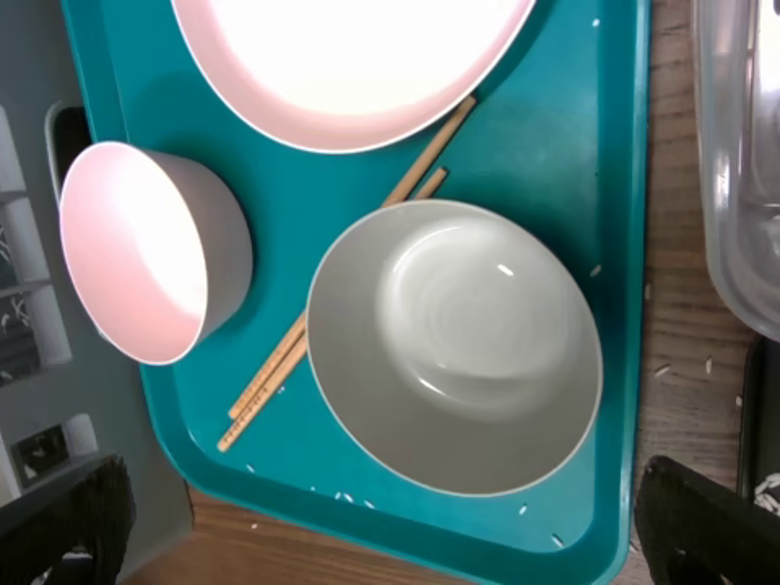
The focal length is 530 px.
1. How big is the sideways gap from the hand to the pink bowl at pixel (338, 72), and which way? Roughly is fine.
Left 21mm
2. distance gripper fingertips→the chopstick at pixel (291, 350)? Roughly is fine.
209mm
3. how far in front of the tool tip is the pink bowl at pixel (338, 72), along the approach
Roughly is fine.
186mm
4. How far vertically does the pink bowl at pixel (338, 72) sit from the gripper's forward line, in the gripper's own frame? Roughly is fine.
Up 62mm
